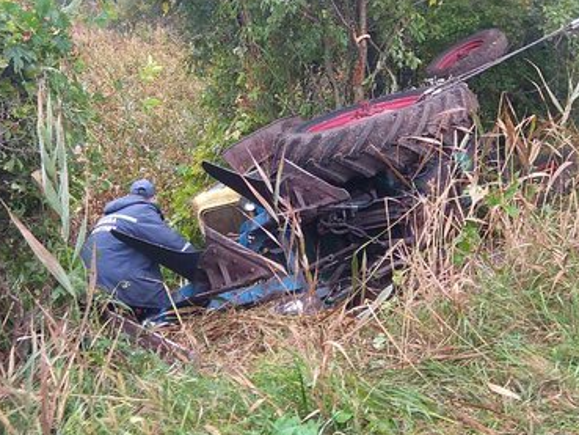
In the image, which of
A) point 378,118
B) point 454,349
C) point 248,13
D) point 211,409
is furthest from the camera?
point 248,13

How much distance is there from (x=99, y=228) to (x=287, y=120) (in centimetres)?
197

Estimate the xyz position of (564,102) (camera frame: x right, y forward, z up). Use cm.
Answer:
(272, 870, 113)

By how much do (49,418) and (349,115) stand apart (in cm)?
445

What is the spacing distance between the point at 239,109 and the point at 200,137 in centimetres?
103

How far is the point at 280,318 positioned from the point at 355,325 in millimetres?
556

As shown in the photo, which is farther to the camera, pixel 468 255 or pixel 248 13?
pixel 248 13

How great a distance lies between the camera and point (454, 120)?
6115mm

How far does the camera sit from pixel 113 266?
5.85m

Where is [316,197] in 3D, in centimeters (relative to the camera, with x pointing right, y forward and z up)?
(18, 592, 14)

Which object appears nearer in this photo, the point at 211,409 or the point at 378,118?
the point at 211,409

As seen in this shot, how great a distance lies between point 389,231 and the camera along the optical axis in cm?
568

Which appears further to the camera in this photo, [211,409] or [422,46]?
[422,46]

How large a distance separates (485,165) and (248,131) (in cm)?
341

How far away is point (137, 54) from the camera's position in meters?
12.7

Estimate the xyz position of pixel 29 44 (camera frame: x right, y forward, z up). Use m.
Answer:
(-1.16, 3.90, 0.77)

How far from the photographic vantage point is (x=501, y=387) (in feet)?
12.4

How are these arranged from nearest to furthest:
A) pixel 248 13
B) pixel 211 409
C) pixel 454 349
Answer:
pixel 211 409
pixel 454 349
pixel 248 13

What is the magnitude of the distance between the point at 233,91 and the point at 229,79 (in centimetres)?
14

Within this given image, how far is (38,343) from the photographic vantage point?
12.1ft

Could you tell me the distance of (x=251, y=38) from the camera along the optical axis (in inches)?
318

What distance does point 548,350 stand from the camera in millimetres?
4090

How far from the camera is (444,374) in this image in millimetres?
3919
